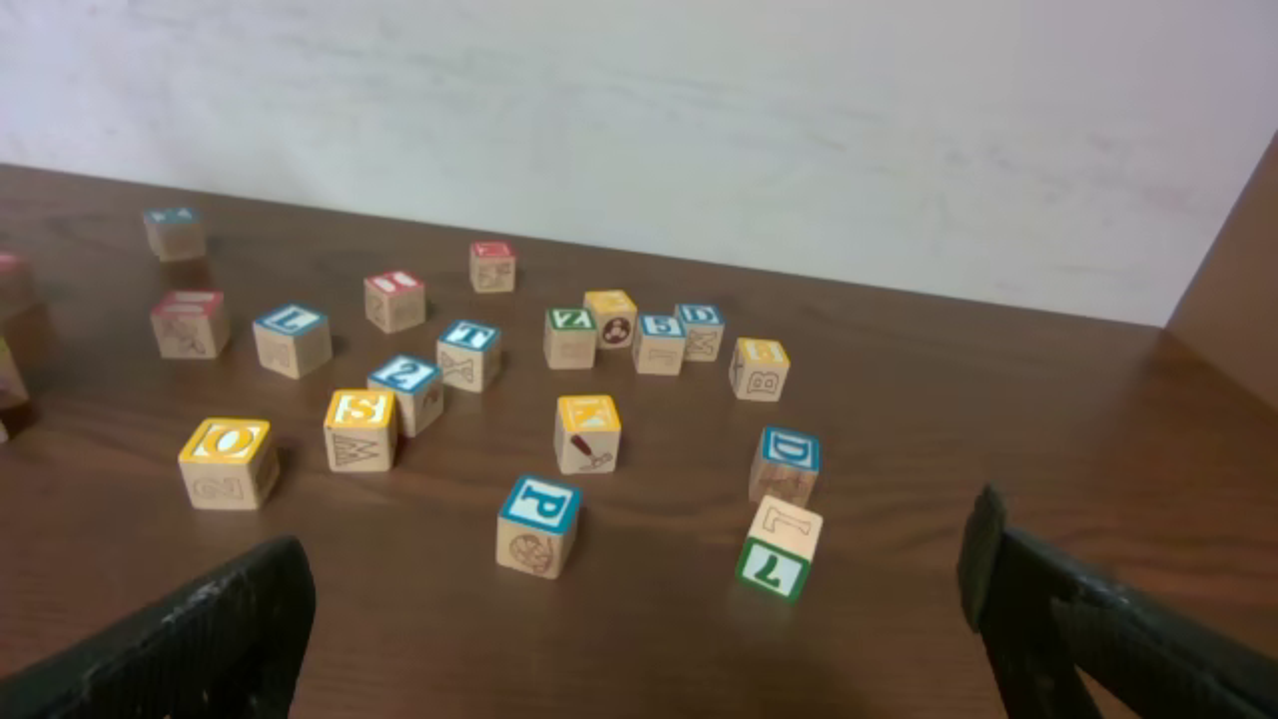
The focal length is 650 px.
**Question:** Depth of the cube at column 544, row 502 from the viewer?
**Answer:** 287 millimetres

**Question:** Is the cube at column 544, row 502 more than 59 millimetres in width? (Y/N)
**Answer:** N

